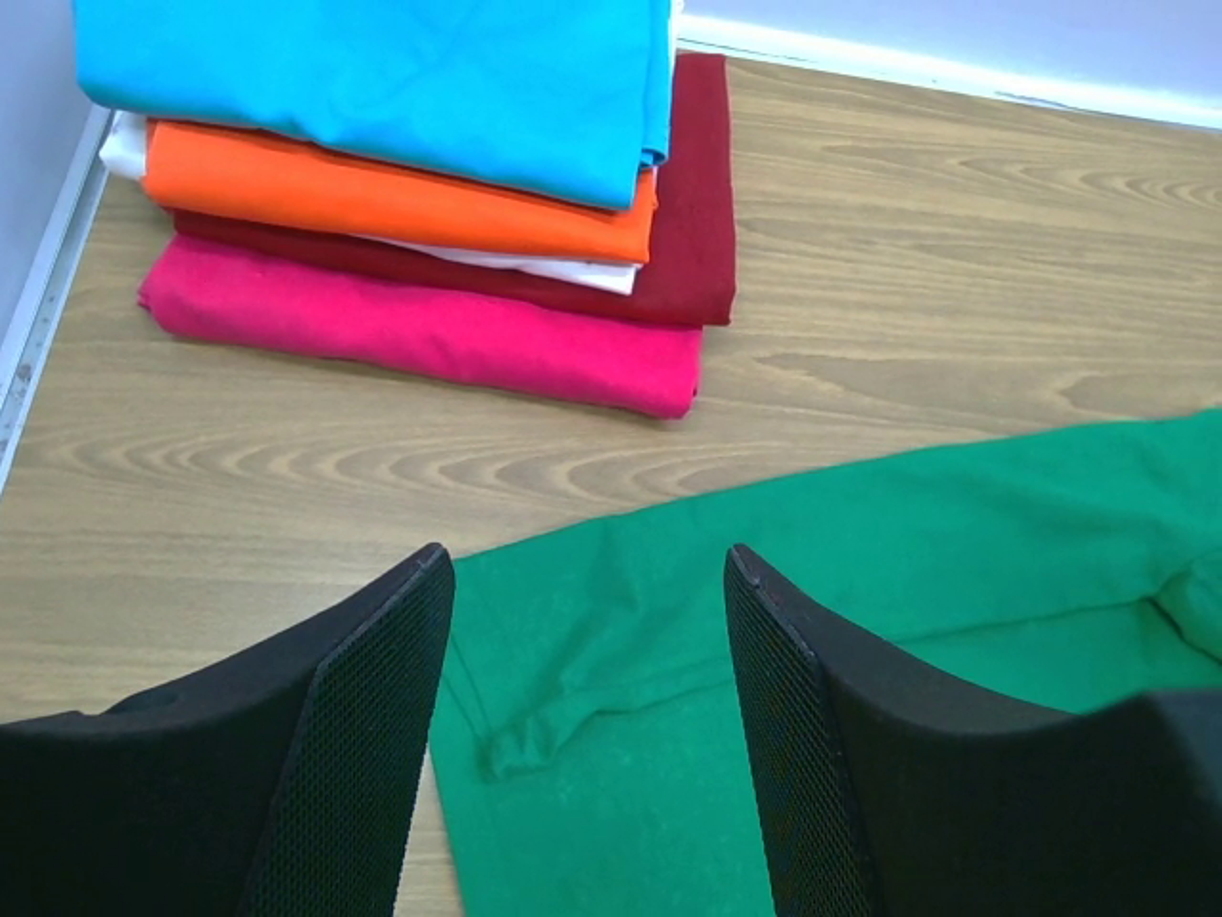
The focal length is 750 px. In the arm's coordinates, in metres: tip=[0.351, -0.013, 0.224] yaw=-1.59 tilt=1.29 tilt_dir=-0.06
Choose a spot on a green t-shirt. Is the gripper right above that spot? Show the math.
Green t-shirt: at (860, 574)
Where the gripper would land: (531, 689)
Gap right in the picture ≈ 0.163 m
Gap up in the picture ≈ 0.058 m
Picture right, in the arm's axes = (cos(yaw), sin(yaw)) = (cos(-1.59), sin(-1.59)) = (-0.019, -1.000)
Picture up, in the arm's axes = (-sin(yaw), cos(yaw)) = (1.000, -0.019)
Move = gap right * picture right + gap up * picture up = 0.163 * (-0.019, -1.000) + 0.058 * (1.000, -0.019) = (0.055, -0.164) m
Target = tip + move = (0.351, -0.013) + (0.055, -0.164) = (0.406, -0.177) m
Length of the move = sqrt(0.055^2 + (-0.164)^2) = 0.173 m
Lined up (within 0.02 m)? 0.173 >= 0.02, so no
